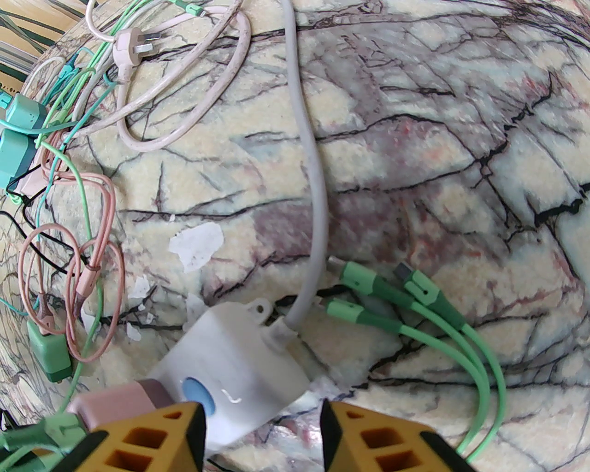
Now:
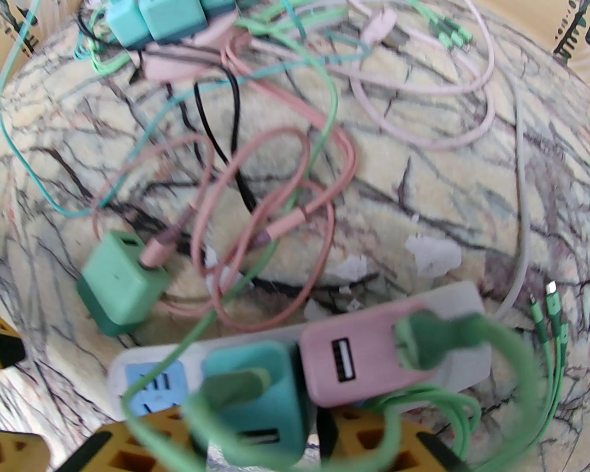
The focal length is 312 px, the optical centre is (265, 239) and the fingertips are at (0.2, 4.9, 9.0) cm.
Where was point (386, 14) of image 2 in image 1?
[119, 41]
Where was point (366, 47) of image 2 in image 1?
[122, 82]
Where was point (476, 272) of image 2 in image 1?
[245, 241]
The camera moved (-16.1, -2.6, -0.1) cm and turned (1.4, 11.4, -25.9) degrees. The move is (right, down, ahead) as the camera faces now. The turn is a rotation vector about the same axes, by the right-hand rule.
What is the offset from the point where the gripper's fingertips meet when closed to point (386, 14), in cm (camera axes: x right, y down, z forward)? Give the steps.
In image 1: (119, 41)
Lens distortion: too large to triangulate
Estimated depth ≈ 16.9 cm
Right of the camera ≈ 9.1 cm
Down from the camera ≈ -16.8 cm
Offset = (right, down, depth) - fingertips = (9.1, -16.8, 16.9) - (0.2, 4.9, 9.0) = (8.9, -21.7, 7.9) cm
Between the fingers? no
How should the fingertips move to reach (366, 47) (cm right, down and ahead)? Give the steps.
In image 1: (122, 82)
Lens distortion: too large to triangulate
Estimated depth ≈ 19.0 cm
Right of the camera ≈ 7.6 cm
Down from the camera ≈ -14.5 cm
Offset = (right, down, depth) - fingertips = (7.6, -14.5, 19.0) - (0.2, 4.9, 9.0) = (7.4, -19.4, 10.0) cm
Between the fingers? no
